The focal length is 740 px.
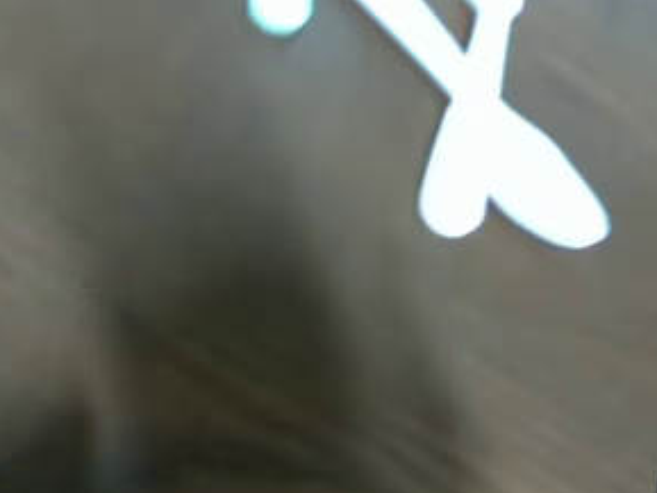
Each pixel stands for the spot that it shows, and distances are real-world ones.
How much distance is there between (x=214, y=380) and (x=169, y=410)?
1.5cm

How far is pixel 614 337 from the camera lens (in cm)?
25.8

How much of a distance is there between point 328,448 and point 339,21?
0.508 feet

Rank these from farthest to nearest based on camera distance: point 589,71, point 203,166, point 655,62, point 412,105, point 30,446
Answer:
point 655,62 > point 589,71 > point 412,105 > point 203,166 > point 30,446

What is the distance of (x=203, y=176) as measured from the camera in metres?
0.224

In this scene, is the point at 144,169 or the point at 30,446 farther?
the point at 144,169

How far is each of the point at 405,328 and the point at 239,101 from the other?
0.297 feet

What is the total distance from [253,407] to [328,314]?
37mm

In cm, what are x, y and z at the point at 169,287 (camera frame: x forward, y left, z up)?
(20.5, 4.5, -1.1)

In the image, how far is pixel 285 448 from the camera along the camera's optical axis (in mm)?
198

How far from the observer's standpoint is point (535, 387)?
0.778 feet

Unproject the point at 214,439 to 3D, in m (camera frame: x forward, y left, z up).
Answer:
(0.193, 0.030, -0.051)

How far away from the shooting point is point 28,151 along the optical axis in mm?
207

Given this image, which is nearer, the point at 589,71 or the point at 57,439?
the point at 57,439

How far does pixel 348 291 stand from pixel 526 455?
73mm

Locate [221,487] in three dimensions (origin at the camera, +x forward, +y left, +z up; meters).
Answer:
(0.188, 0.028, -0.062)

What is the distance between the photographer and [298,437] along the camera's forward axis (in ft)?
0.660

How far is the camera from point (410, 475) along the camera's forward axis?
0.208m

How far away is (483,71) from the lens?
0.283 metres

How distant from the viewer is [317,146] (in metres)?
0.245

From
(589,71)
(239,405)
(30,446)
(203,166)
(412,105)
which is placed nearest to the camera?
(30,446)

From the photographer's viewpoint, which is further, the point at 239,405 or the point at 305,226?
the point at 305,226

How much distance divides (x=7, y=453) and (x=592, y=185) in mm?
222
